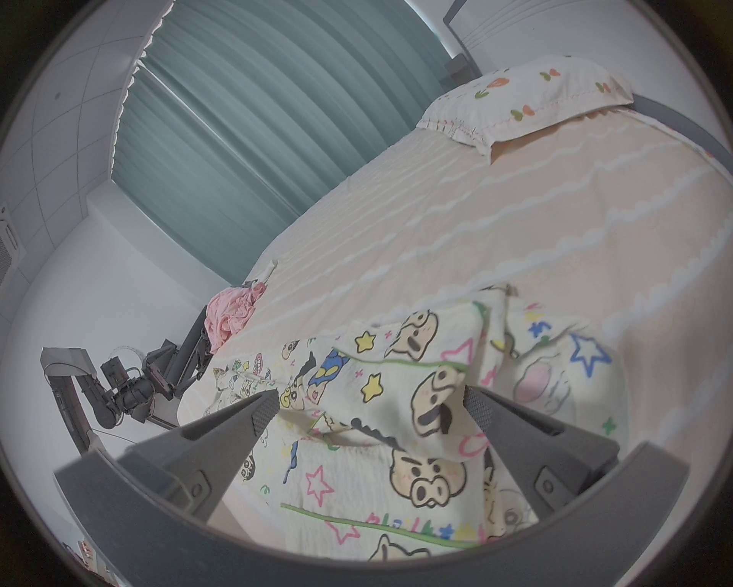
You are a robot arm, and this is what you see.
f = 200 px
Q: The spot at column 422, row 238 is less than 50 cm from camera, true?
A: Yes.
Q: Which is further into the scene, the spot at column 258, row 350 or the spot at column 239, row 299?
A: The spot at column 239, row 299.
Q: Give me the depth of the spot at column 391, row 355.
A: Around 13.1 cm.
Q: Relative to the camera, is the spot at column 314, row 401 farther off than the spot at column 486, row 326?
A: Yes.
Q: Work out how far the spot at column 236, row 147 is from the camera's viewpoint.
A: Around 116.8 cm.
Q: In three-dimensional space, how far apart are the spot at column 236, row 147 and the spot at column 486, row 326?
A: Around 193.2 cm.
Q: Judging from the image, how far is the spot at column 239, row 299 from the spot at column 314, row 401?
A: Around 66.9 cm.
